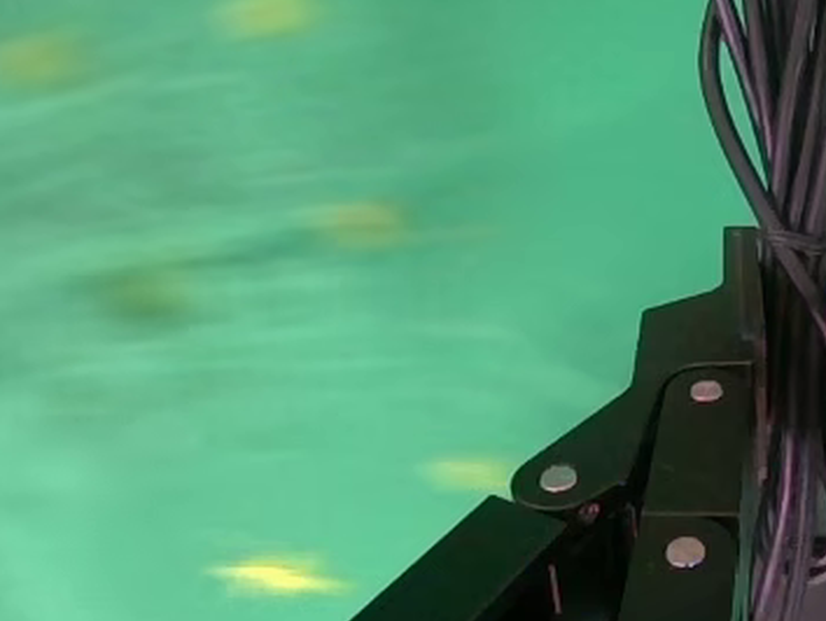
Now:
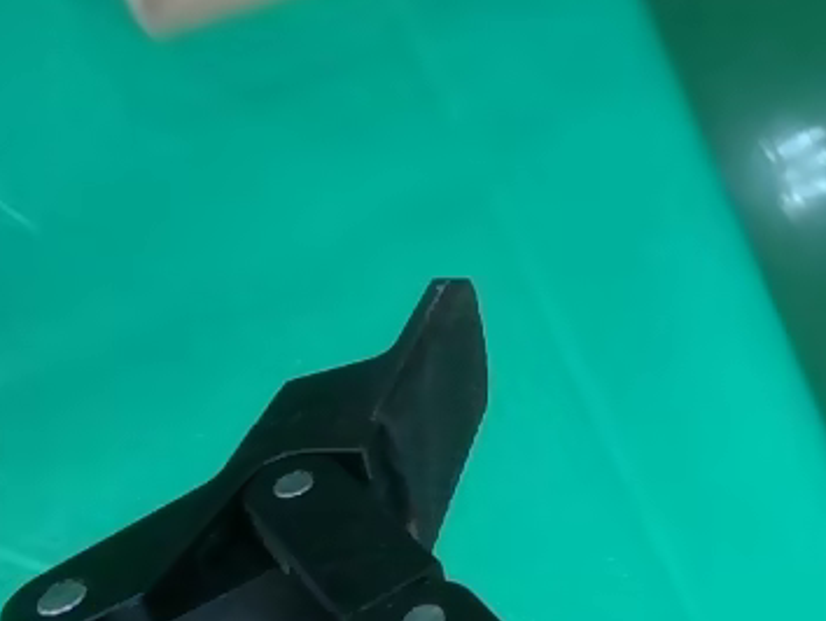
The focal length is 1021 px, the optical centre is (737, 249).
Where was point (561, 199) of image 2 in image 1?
out of view
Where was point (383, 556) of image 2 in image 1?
on the gripper
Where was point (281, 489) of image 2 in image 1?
on the gripper
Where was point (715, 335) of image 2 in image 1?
out of view
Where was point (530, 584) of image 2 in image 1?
out of view
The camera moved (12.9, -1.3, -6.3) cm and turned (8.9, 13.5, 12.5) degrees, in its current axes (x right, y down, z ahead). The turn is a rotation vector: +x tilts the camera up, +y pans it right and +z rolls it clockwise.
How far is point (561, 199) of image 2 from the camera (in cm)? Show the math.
Match in image 1: out of view, so can't triangulate
Depth ≈ 44.5 cm
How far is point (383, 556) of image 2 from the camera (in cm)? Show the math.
Match in image 1: it moves with the camera, so can't triangulate
Depth ≈ 8.9 cm
